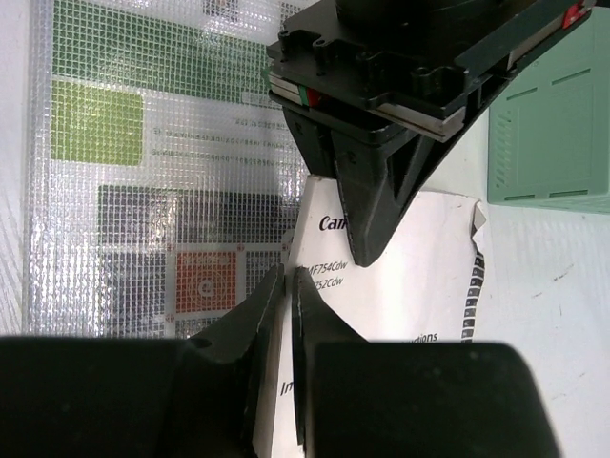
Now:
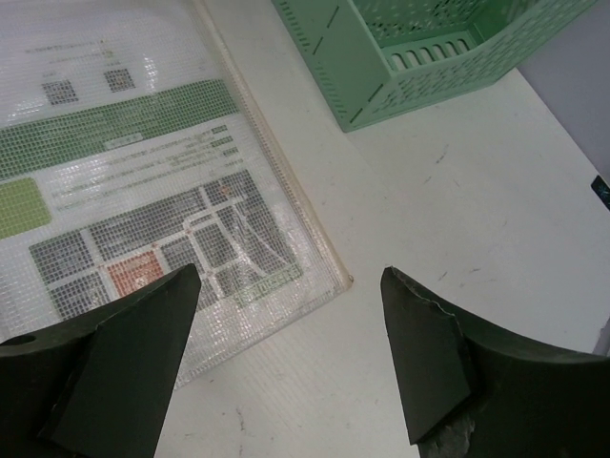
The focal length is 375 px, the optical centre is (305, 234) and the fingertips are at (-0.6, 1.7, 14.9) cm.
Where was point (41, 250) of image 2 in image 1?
[112, 196]
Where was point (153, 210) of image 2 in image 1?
[259, 203]
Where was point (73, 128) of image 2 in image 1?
[216, 56]
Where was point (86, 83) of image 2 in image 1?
[256, 5]
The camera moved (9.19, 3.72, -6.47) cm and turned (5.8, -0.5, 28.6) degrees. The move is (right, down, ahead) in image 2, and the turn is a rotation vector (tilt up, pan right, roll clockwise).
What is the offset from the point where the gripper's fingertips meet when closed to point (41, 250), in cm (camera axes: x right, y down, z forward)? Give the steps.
In image 1: (112, 196)
Lens distortion: small
With the camera's turn undone = (112, 196) rotated by (-5.8, 0.5, -28.6) degrees = (129, 329)
Parallax in x = 129 − 41 = 88 px
Pixels from centre = 129 − 305 = -176 px
Depth = (focal length × move right − pixels from centre × move ahead) / parallax = (375 × 9.19 − (-176) × (-6.47)) / 88 = (3446.25 − 1138.72) / 88 = 2307.53 / 88 = 26.2 cm
Right of the camera ≈ -18.7 cm
Down from the camera ≈ 1.1 cm
Offset = (right, down, depth) − fingertips = (-18.7, 1.1, 26.2) − (-0.6, 1.7, 14.9) = (-18.1, -0.6, 11.3) cm
Would the fingertips close on that exact spot? no
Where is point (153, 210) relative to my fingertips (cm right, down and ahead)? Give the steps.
In image 1: (259, 203)
Lens distortion: small
With the camera's turn undone = (259, 203) rotated by (-5.8, 0.5, -28.6) degrees = (262, 264)
Parallax in x = 262 − 153 = 109 px
Pixels from centre = 262 − 305 = -43 px
Depth = (focal length × move right − pixels from centre × move ahead) / parallax = (375 × 9.19 − (-43) × (-6.47)) / 109 = (3446.25 − 278.21) / 109 = 3168.04 / 109 = 29.1 cm
Right of the camera = (x − centre x) × depth / focal length = (153 − 305) × 29.1 / 375 = -11.8 cm
Down from the camera = (y − centre y) × depth / focal length = (210 − 234) × 29.1 / 375 = -1.9 cm
Offset = (right, down, depth) − fingertips = (-11.8, -1.9, 29.1) − (-0.6, 1.7, 14.9) = (-11.2, -3.6, 14.2) cm
Would the fingertips close on that exact spot? no
